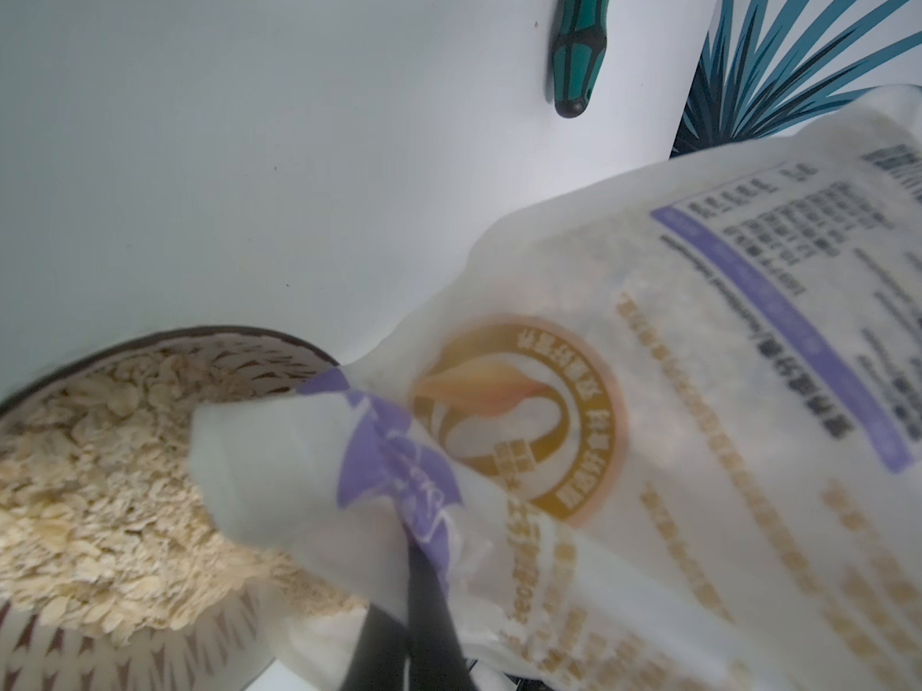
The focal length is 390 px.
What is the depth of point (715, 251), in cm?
7.6
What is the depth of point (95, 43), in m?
0.099
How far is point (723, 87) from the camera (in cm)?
50.5
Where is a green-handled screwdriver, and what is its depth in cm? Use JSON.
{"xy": [574, 60], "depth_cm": 23.6}
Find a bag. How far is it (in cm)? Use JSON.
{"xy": [693, 387], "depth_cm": 6.9}
